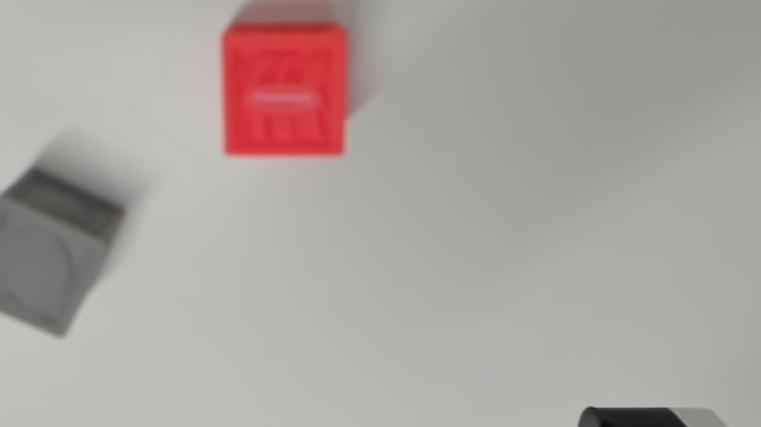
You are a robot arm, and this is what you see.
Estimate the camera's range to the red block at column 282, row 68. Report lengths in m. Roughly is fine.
0.35 m.
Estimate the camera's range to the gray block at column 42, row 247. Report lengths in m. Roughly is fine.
0.38 m.
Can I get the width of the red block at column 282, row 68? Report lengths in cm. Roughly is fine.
5 cm.
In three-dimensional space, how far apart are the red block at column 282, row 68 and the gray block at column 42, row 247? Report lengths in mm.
138 mm.
